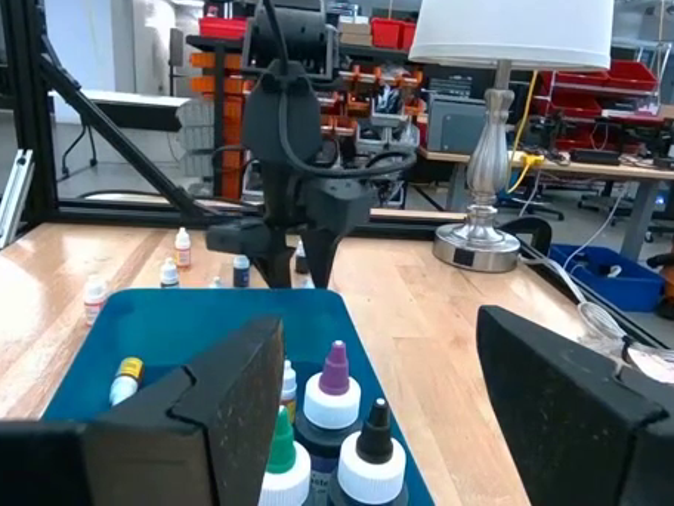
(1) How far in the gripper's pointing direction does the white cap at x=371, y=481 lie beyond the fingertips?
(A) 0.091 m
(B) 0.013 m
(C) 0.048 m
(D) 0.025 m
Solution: C
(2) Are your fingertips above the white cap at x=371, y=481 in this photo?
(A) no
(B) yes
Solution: B
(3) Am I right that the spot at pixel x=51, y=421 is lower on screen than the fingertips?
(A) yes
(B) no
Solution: A
